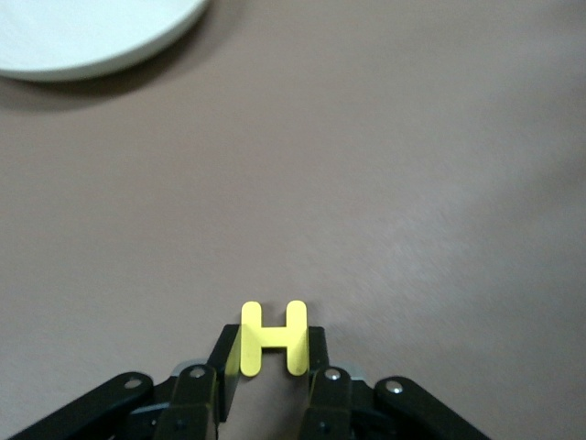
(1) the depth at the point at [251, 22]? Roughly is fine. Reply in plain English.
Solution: In camera coordinates, the point at [251, 22] has a depth of 10in.
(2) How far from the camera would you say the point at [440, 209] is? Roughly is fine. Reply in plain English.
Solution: The distance from the camera to the point at [440, 209] is 7in.
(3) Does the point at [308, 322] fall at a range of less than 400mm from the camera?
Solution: yes
